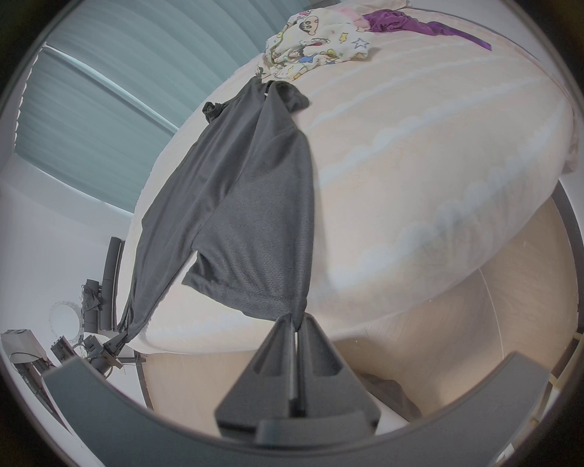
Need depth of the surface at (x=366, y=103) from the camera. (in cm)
It's roughly 12.8 centimetres from the lens.
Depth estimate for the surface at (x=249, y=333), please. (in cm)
Looks like 13.1 centimetres.
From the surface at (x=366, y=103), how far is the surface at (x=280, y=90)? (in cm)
Around 13.6 centimetres, point to point.
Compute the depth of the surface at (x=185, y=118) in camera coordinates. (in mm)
The camera is 1128 millimetres from the surface at (x=185, y=118).
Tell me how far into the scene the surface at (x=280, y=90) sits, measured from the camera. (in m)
0.186 metres, roughly.
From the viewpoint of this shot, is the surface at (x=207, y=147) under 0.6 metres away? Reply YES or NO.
YES
